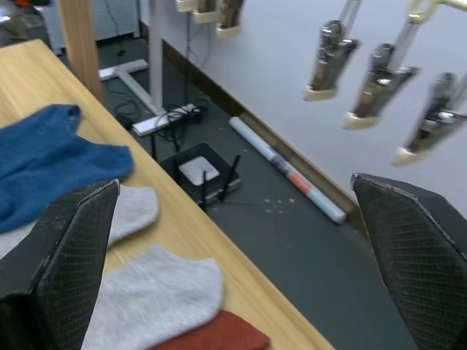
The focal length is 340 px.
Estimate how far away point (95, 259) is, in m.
0.085
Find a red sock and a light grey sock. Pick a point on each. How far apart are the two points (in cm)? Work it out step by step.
Red sock: pixel (227, 339), depth ≈ 29.6 cm
Light grey sock: pixel (164, 295), depth ≈ 31.5 cm
Difference across the image ≈ 6.6 cm
Depth difference = 31.5 − 29.6 = 1.9 cm
Straight-line distance = √(difference across the image² + depth difference²) = √(6.6² + 1.9²) = 6.9 cm
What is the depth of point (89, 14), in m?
0.549
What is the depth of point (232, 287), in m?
0.337
